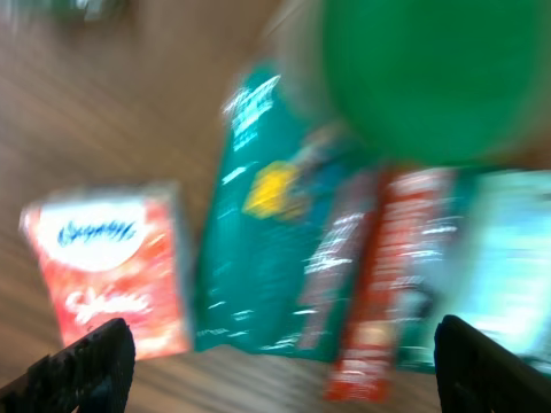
Along the tool axis, the red packet at column 103, row 234 sits beyond the tool tip by 2.0 in.
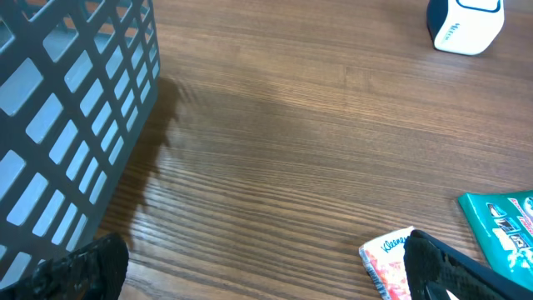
Along the tool axis, the teal pouch at column 498, row 213 sits beyond the tool tip by 6.0 in.
